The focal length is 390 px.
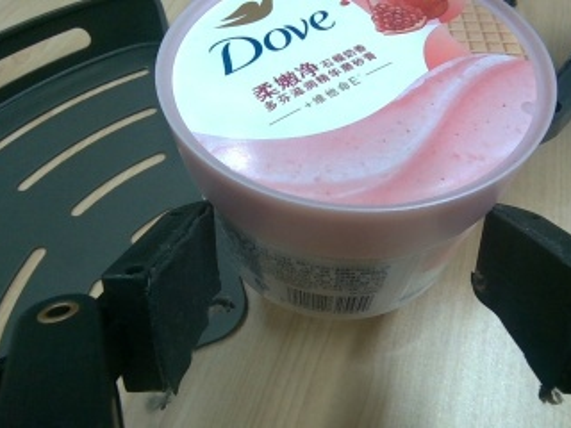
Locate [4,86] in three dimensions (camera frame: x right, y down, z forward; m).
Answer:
(-0.176, -0.080, 0.254)

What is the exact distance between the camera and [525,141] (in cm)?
6.9

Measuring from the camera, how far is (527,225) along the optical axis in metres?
0.07

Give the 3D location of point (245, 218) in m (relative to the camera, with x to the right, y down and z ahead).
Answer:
(-0.008, 0.001, 0.079)

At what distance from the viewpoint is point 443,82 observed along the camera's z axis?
0.08 metres

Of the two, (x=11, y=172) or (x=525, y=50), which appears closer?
(x=525, y=50)

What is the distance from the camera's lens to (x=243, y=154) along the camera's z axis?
7.2cm

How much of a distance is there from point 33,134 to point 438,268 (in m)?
0.25

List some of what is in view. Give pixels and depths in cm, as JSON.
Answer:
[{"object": "tub", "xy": [354, 141], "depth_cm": 7.1}]

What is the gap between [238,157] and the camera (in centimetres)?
7.2

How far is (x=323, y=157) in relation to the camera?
70 millimetres

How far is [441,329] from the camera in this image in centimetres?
15.7

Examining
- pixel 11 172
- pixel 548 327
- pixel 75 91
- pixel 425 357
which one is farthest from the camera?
pixel 75 91

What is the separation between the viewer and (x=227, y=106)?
0.255ft

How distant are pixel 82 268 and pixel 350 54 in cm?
16.4

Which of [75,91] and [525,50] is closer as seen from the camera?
[525,50]

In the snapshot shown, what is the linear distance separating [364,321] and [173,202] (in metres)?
0.11

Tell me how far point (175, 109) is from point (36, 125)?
0.21 metres
